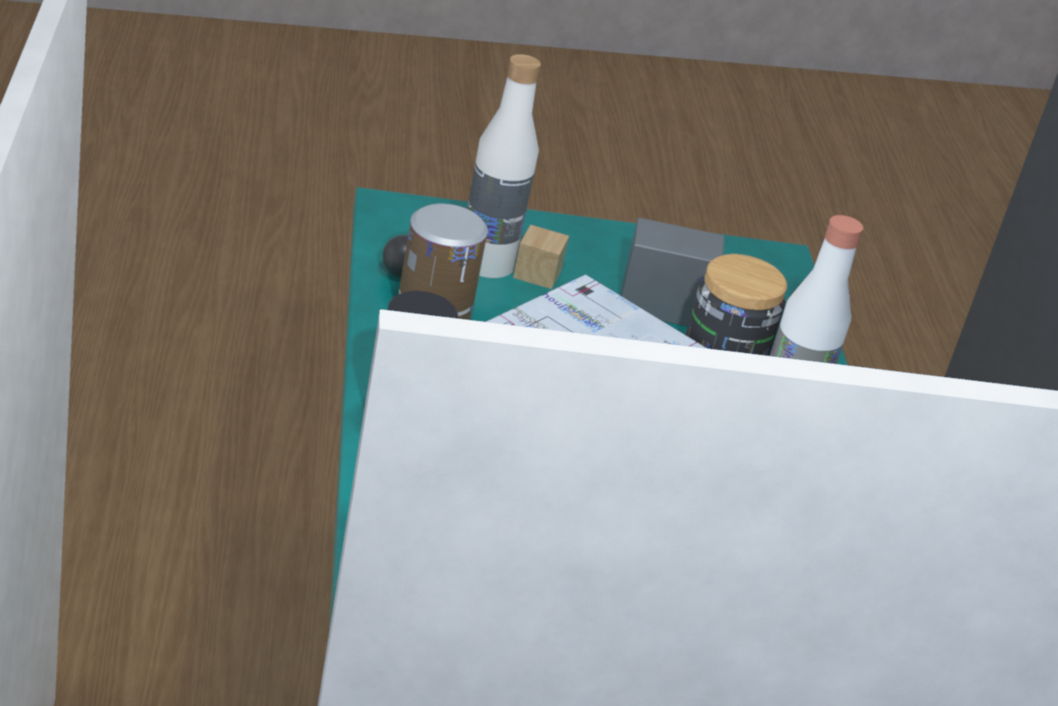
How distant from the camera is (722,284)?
5.572 ft

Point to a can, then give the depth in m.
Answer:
(445, 255), 1.718 m

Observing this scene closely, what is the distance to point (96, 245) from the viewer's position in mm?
3318

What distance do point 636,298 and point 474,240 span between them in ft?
0.708

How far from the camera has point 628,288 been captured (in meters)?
1.853

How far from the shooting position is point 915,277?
376.1 cm

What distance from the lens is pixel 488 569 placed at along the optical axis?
1.198m

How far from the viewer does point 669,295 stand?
1.852 m

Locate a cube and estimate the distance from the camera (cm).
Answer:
(540, 256), 186.8 cm

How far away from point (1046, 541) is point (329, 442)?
6.159 ft

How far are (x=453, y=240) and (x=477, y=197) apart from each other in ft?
0.451

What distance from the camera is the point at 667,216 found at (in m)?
3.788

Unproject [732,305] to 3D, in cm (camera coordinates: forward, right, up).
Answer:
(170.0, 18.9, 4.4)

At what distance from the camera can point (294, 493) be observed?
2.843 metres

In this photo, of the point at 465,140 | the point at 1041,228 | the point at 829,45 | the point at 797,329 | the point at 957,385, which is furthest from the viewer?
the point at 829,45

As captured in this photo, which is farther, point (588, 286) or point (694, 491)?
point (588, 286)

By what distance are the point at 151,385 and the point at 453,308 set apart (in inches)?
60.02

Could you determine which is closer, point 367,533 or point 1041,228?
point 367,533

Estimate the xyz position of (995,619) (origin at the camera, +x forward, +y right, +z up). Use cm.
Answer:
(124.7, 31.8, -18.2)
